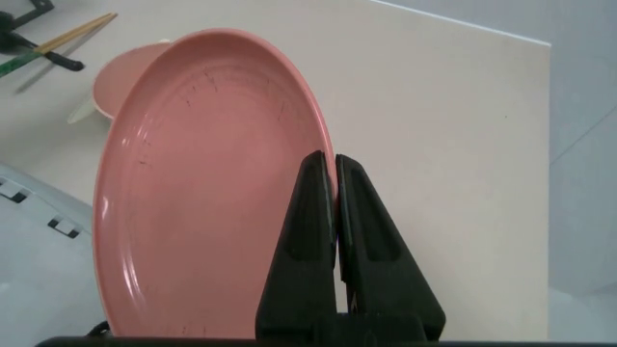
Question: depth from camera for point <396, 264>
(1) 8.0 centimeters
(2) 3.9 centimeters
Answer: (1)

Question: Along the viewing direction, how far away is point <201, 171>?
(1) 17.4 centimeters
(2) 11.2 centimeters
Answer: (1)

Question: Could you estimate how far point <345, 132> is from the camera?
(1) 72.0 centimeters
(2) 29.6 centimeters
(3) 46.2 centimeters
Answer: (3)

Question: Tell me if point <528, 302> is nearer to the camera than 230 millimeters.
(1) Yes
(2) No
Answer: (2)

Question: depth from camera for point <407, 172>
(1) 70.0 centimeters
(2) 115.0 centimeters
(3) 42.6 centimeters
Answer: (3)

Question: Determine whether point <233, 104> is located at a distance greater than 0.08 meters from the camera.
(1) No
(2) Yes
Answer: (2)

